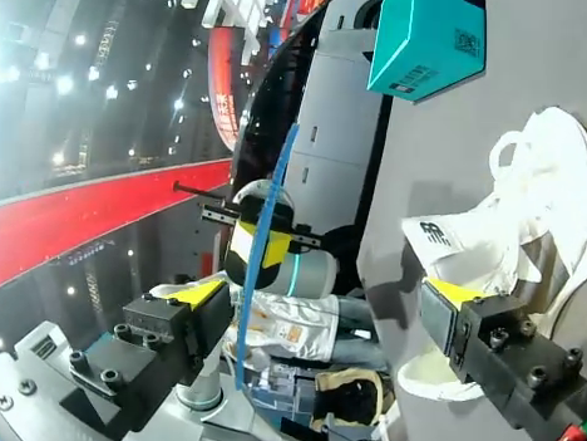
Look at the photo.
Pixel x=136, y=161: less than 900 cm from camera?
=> yes
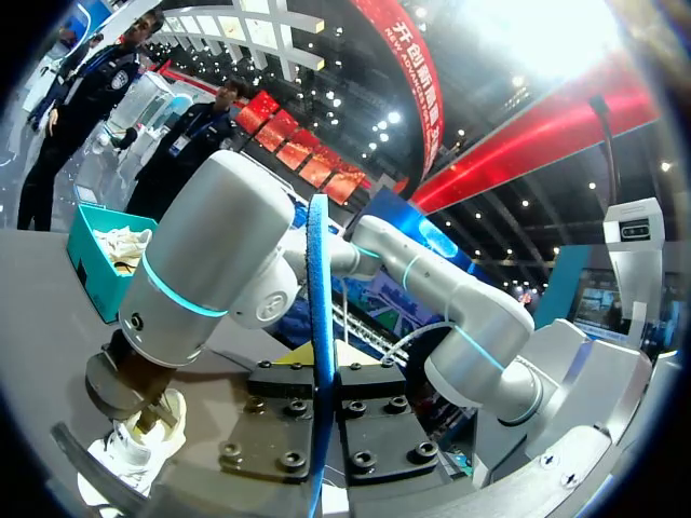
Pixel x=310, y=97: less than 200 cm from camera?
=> no
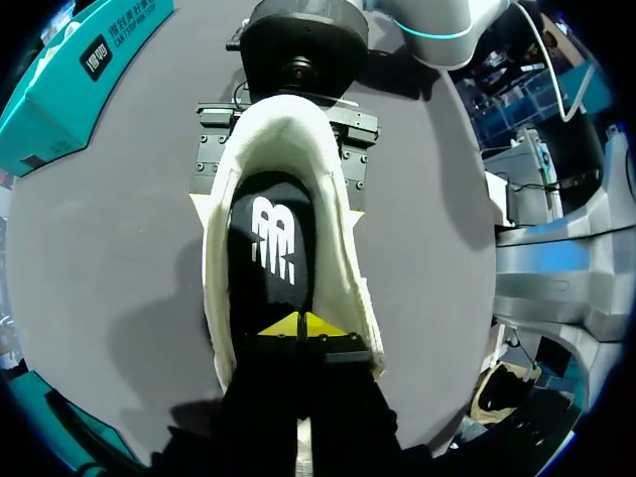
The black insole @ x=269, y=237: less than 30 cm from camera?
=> yes
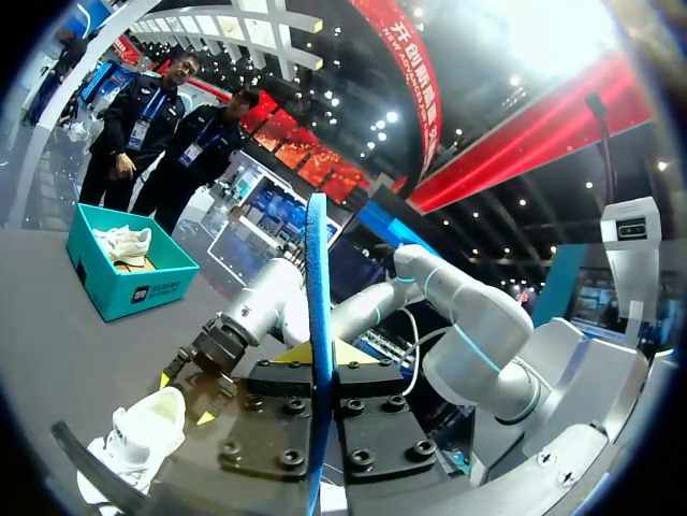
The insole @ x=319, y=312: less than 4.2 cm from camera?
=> no
